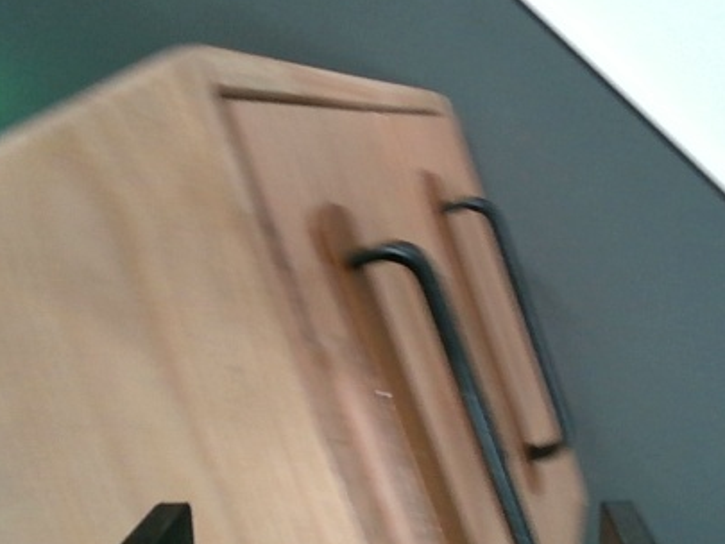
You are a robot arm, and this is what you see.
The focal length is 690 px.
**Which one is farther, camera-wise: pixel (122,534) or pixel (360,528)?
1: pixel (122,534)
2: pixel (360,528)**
1

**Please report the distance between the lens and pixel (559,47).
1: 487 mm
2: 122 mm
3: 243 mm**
1

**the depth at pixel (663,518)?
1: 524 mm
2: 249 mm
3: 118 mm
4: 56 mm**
1

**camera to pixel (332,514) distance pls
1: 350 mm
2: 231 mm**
2

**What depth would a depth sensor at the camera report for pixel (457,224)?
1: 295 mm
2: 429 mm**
2

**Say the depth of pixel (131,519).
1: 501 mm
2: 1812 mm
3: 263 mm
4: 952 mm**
3

